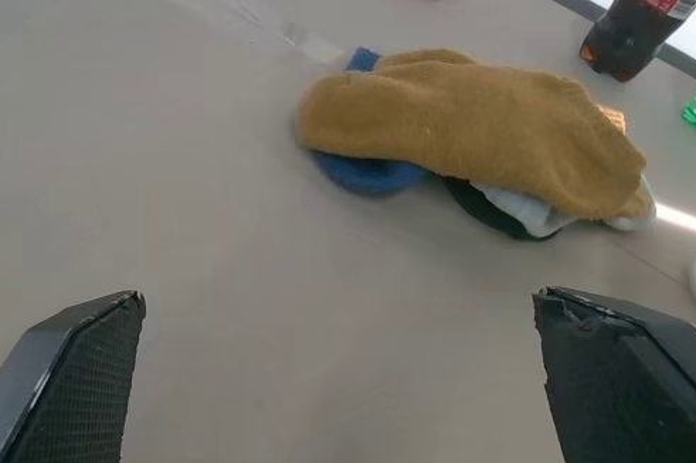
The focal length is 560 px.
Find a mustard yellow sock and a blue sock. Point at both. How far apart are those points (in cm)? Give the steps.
Mustard yellow sock: at (481, 123), depth ≈ 27.9 cm
Blue sock: at (363, 170), depth ≈ 28.5 cm
Gap in the image plane ≈ 6.3 cm
Depth gap = 28.5 − 27.9 = 0.6 cm
Straight-line distance = √(gap in the image plane² + depth gap²) = √(6.3² + 0.6²) = 6.3 cm
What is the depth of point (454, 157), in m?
0.276
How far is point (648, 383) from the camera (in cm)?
6.6
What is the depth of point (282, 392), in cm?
19.6
